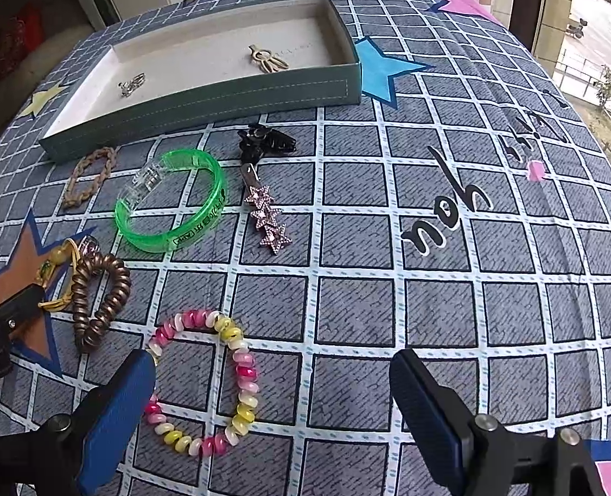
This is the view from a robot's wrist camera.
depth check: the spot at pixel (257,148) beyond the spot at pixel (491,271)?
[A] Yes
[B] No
A
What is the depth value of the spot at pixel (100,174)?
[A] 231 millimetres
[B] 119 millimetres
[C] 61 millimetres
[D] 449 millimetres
A
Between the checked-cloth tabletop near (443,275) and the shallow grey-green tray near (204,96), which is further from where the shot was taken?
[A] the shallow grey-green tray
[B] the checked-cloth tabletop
A
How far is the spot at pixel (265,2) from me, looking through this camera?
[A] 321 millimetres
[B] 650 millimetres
A
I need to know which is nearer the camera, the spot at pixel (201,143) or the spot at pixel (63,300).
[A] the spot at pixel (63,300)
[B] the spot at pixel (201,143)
A
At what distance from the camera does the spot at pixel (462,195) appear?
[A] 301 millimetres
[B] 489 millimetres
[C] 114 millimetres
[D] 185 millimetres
D
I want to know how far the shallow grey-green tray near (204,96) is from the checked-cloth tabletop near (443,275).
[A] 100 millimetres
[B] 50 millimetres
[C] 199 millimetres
C
